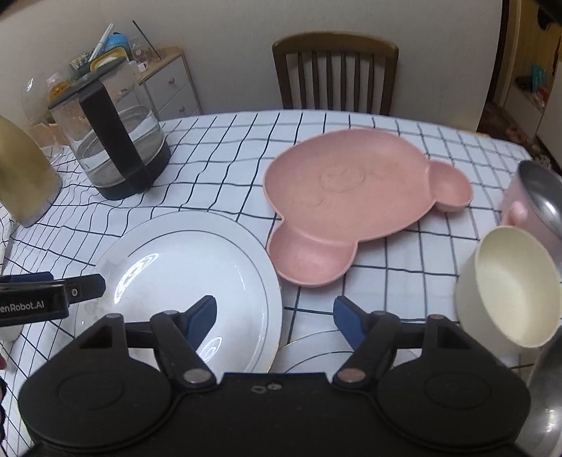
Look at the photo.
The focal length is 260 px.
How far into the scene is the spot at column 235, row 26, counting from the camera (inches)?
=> 28.3 inches.
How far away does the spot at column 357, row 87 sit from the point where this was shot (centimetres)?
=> I'd say 84.2 centimetres.
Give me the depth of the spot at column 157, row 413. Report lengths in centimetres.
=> The spot at column 157, row 413 sits about 4.0 centimetres away.
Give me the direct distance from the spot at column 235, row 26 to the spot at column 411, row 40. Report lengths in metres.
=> ~0.645 metres
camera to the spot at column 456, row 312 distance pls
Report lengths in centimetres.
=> I'd say 18.6 centimetres.
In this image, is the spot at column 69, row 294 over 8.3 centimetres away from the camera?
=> yes
